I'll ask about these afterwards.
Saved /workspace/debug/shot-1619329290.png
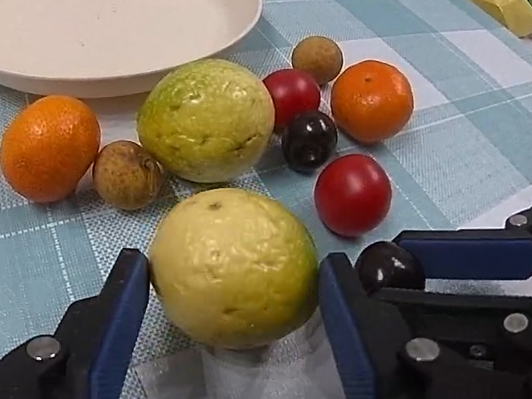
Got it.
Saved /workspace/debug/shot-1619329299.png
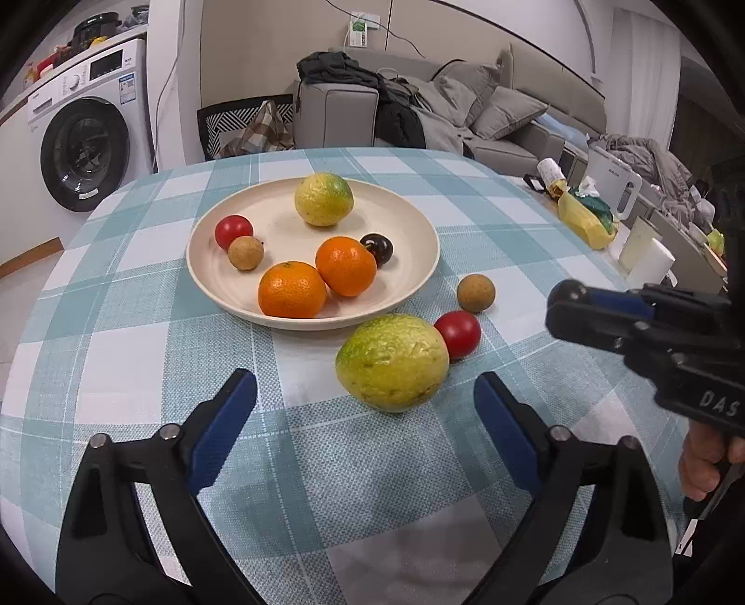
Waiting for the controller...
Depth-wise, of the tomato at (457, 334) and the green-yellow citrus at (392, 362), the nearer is the green-yellow citrus.
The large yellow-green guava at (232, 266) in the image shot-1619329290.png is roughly 4.5 centimeters across.
